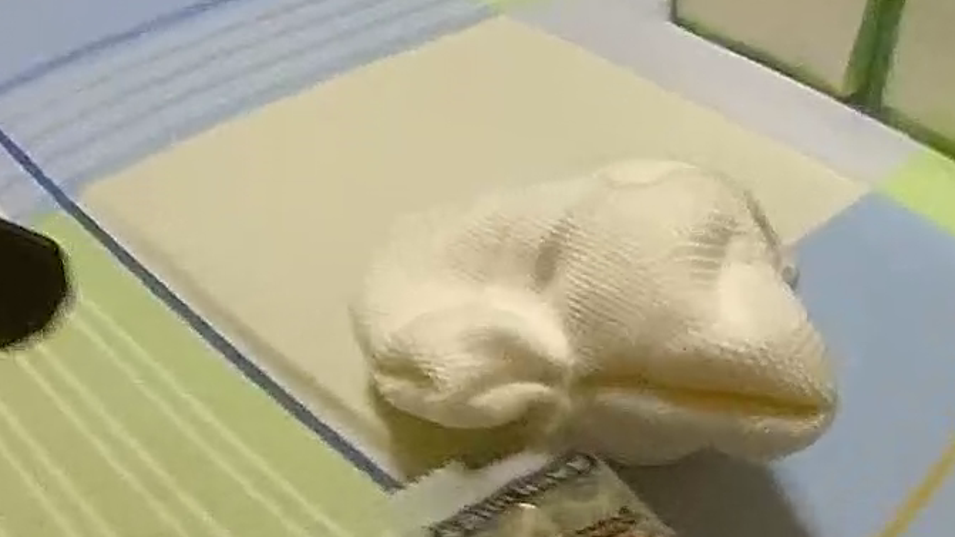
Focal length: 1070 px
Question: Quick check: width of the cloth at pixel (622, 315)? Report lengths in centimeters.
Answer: Around 5.0 centimeters

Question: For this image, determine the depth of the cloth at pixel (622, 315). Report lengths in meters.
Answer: Around 0.181 meters

